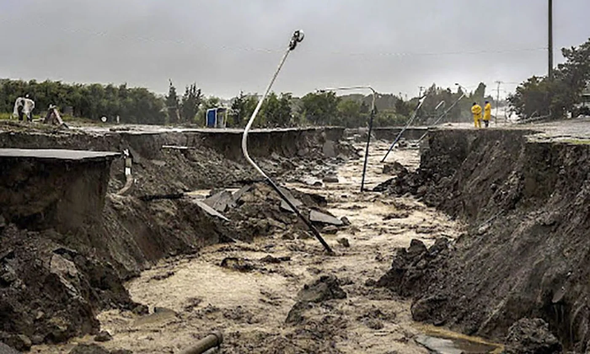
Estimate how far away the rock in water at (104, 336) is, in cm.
734.0
